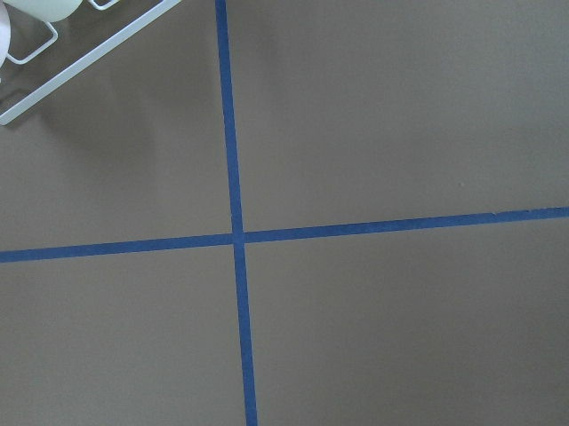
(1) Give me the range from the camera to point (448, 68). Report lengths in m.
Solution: 0.371
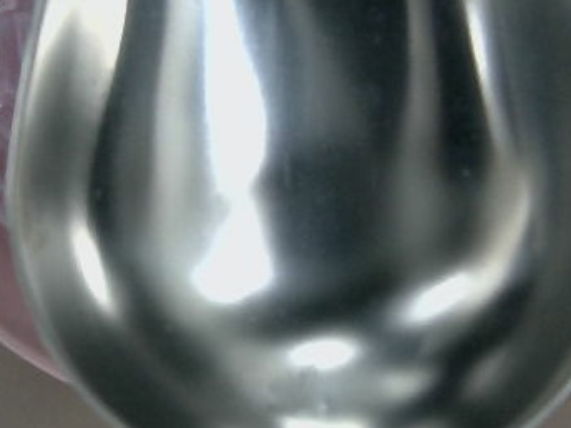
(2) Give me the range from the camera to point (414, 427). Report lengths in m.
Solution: 0.133
